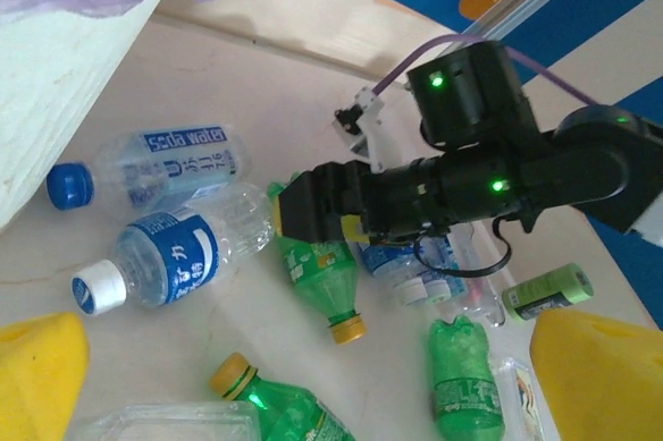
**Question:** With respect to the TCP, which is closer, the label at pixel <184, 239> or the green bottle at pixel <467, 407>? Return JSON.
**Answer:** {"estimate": "label"}

